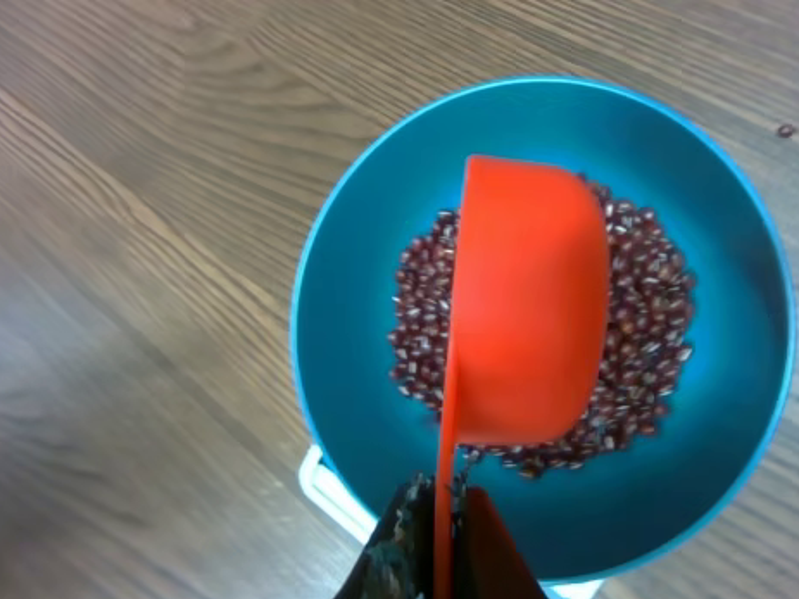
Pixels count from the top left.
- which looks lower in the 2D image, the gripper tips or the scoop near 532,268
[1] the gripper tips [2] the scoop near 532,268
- [1]
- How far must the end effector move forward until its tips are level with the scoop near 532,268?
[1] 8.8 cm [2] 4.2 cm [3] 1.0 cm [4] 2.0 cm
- [4]
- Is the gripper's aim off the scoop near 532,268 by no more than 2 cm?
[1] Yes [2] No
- [2]
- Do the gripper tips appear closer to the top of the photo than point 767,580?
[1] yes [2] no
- [1]
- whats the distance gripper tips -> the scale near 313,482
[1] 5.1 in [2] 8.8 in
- [2]
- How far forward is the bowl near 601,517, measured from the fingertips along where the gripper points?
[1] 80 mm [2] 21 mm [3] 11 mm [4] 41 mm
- [1]
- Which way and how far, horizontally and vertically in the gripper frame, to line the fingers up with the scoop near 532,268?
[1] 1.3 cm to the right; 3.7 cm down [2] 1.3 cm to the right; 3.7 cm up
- [2]
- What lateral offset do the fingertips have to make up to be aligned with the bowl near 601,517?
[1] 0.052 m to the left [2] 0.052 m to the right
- [2]
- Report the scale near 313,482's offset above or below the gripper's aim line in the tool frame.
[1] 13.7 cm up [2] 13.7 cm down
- [2]
